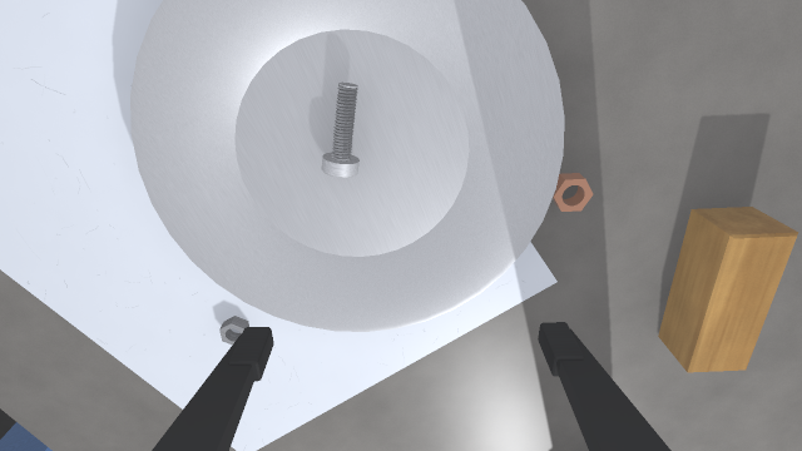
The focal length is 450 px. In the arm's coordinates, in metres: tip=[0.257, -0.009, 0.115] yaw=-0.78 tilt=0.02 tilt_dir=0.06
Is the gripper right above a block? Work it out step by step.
Block: pixel (723, 287)
Going straight down, the gripper lands at: (398, 176)
Gap right in the image: about 0.177 m
Gap up in the image: about -0.058 m
Image right, in the arm's axes = (cos(yaw), sin(yaw)) = (cos(-0.78), sin(-0.78)) = (0.711, -0.703)
Image up, in the arm's axes = (-sin(yaw), cos(yaw)) = (0.703, 0.711)
Move = gap right * image right + gap up * image up = 0.177 * (0.711, -0.703) + (-0.058) * (0.703, 0.711) = (0.085, -0.166) m
New position = tip + move = (0.257, -0.009) + (0.085, -0.166) = (0.342, -0.175) m
Length of the move = sqrt(0.085^2 + (-0.166)^2) = 0.186 m
Lined up (within 0.02 m)? 0.186 >= 0.02, so no
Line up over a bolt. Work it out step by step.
Bolt: pixel (343, 133)
Going straight down, the gripper lands at: (398, 176)
Gap right in the image: about -0.026 m
Gap up in the image: about 0.028 m
Image right, in the arm's axes = (cos(yaw), sin(yaw)) = (cos(-0.78), sin(-0.78)) = (0.711, -0.703)
Image up, in the arm's axes = (-sin(yaw), cos(yaw)) = (0.703, 0.711)
Move = gap right * image right + gap up * image up = -0.026 * (0.711, -0.703) + 0.028 * (0.703, 0.711) = (0.001, 0.038) m
New position = tip + move = (0.257, -0.009) + (0.001, 0.038) = (0.258, 0.029) m
Length of the move = sqrt(0.001^2 + 0.038^2) = 0.038 m
Lined up before moving (within 0.02 m)? 0.038 >= 0.02, so no
